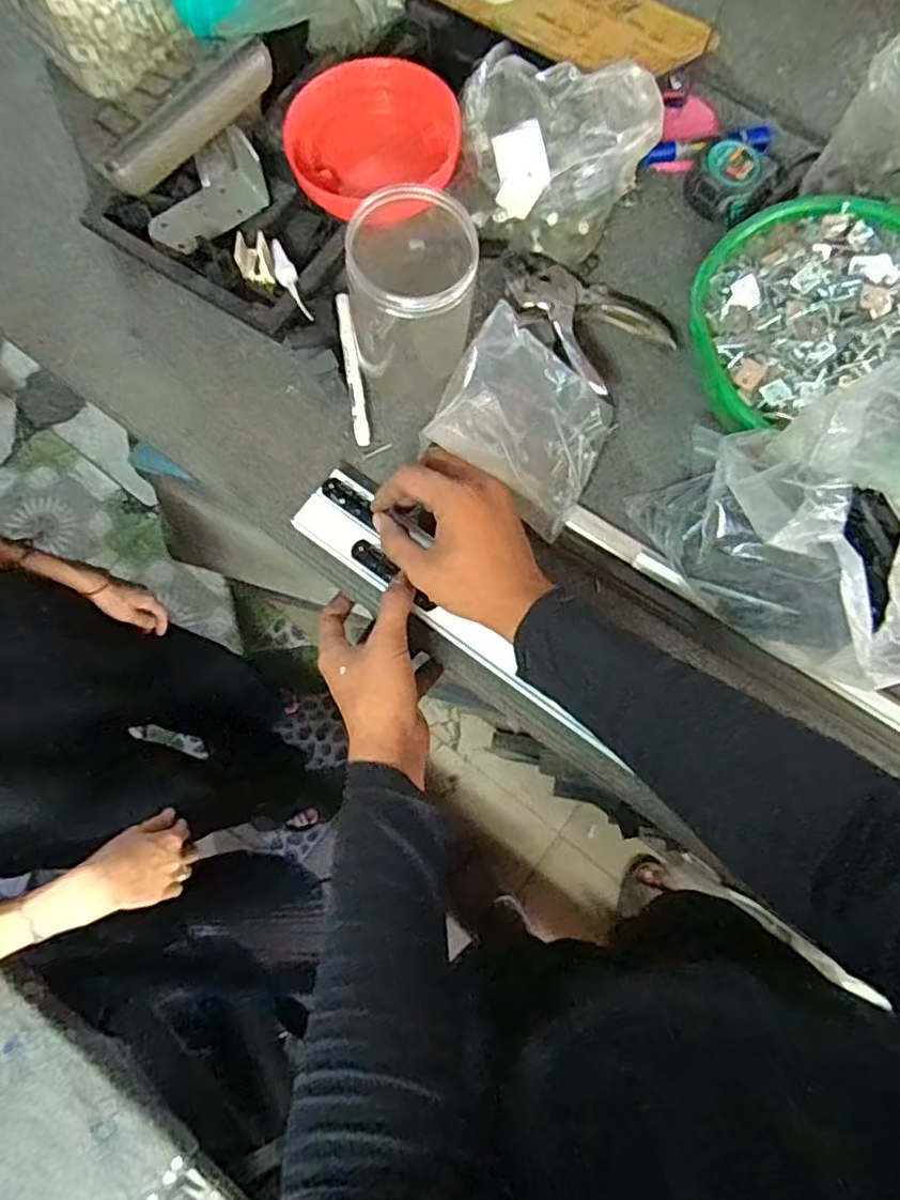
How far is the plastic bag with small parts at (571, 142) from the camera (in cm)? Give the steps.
Endpoints: (568, 62), (569, 267)
Real span ~ 17.5 cm
Apparent span = sqrt((569 - 568)**2 + (267 - 62)**2) = 205 px
Focal length ~ 670 px
Depth = focal length * real span / apparent span = 670 * 17.5 / 205 = 57.2 cm
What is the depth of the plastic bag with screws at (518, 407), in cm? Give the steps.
Endpoints: (456, 368), (590, 480)
Real span ~ 13.9 cm
Apparent span = sqrt((590 - 456)**2 + (480 - 368)**2) = 175 px
Depth = focal length * real span / apparent span = 670 * 13.9 / 175 = 53.2 cm
